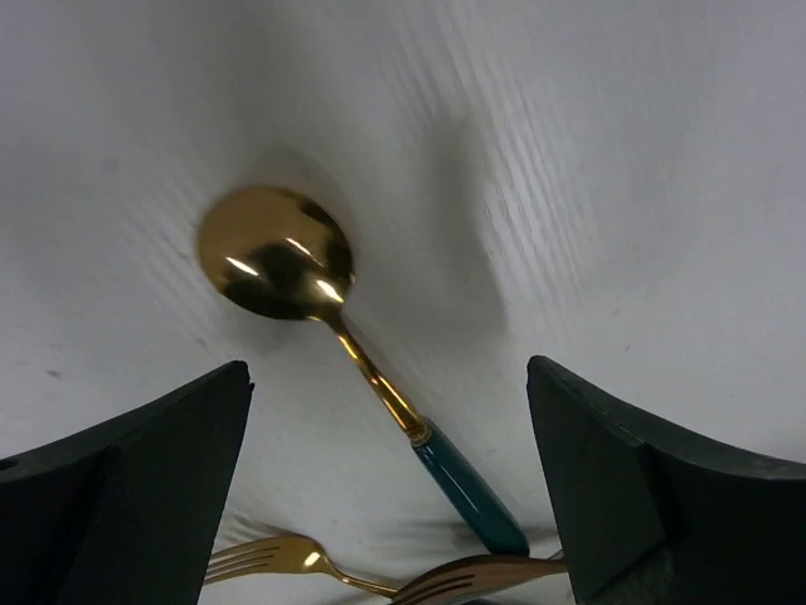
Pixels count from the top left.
Compute the lateral displacement of the gold spoon at (275, 252) from the center of the fingertips. [cm]
left: 3.2 centimeters
Does the fork at (286, 553) appear on the left or right relative to the tool tip?
left
Find the depth of the fork at (286, 553). [cm]
20.3 centimeters
Along the approach axis only, how far from the fingertips to the gold spoon at (275, 252) in cm?
2.2 centimeters
